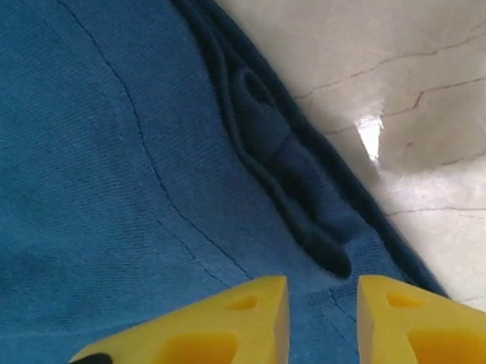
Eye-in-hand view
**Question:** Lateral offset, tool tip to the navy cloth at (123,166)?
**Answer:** Left: 4.1cm

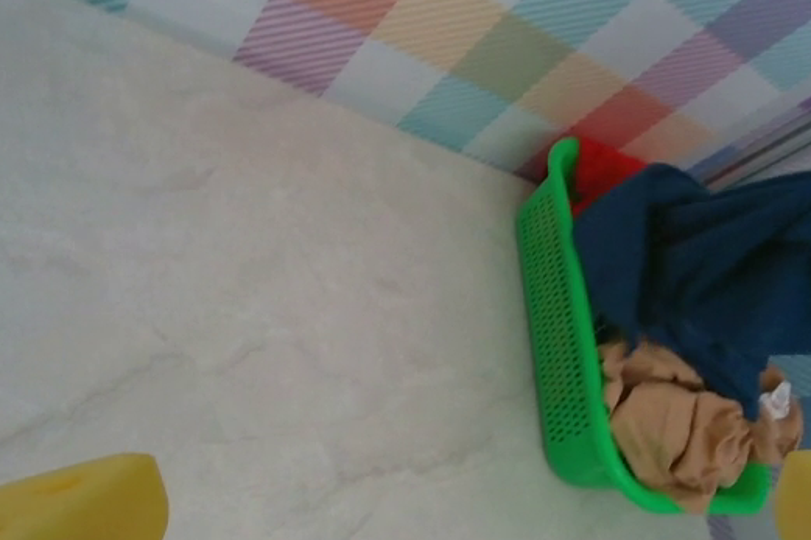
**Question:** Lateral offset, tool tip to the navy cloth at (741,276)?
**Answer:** Right: 21.0cm

